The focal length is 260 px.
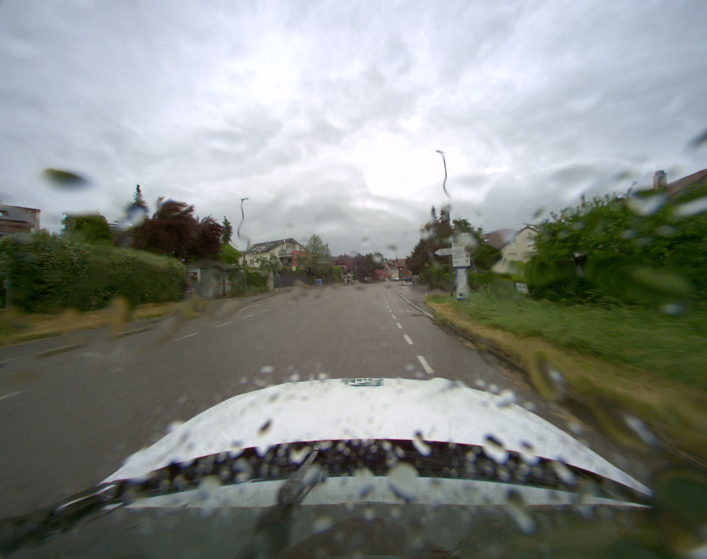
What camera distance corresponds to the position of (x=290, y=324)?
9133 millimetres

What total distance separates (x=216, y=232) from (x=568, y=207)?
829 inches

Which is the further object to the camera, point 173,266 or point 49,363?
point 173,266

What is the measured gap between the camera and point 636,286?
731 centimetres

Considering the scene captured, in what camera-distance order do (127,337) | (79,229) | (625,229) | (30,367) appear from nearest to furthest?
(30,367) → (127,337) → (625,229) → (79,229)

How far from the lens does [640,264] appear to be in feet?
24.8

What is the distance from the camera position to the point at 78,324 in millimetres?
8509

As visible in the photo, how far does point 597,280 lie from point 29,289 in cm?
1914

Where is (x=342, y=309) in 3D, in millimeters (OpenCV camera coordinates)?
(-797, 1613, 13603)

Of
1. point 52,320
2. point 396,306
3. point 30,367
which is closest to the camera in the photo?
point 30,367

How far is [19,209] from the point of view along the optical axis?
34.0 metres

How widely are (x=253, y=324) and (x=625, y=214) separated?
12.4m

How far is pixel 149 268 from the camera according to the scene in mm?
13563

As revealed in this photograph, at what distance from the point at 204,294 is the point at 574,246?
2176 cm

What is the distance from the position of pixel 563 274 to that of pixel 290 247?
60.2 metres

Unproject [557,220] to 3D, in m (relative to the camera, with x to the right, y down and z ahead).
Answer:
(7.24, -2.07, 9.60)

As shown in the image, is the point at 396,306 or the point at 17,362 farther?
the point at 396,306

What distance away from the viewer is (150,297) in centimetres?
1388

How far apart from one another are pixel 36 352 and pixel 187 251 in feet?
46.5

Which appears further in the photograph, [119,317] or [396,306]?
[396,306]

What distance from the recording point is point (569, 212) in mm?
9238

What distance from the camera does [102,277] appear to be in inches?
442

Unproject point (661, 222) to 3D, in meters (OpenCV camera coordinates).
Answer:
(8.36, -1.51, 7.28)
